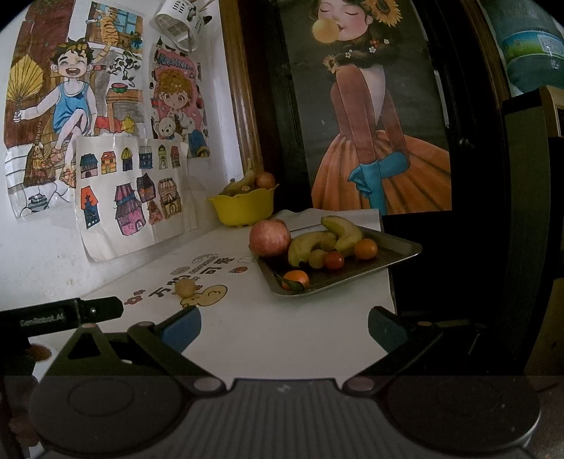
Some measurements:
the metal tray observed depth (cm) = 35.9
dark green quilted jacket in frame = no
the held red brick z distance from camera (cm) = not in the image
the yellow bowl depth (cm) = 71.8
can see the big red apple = yes
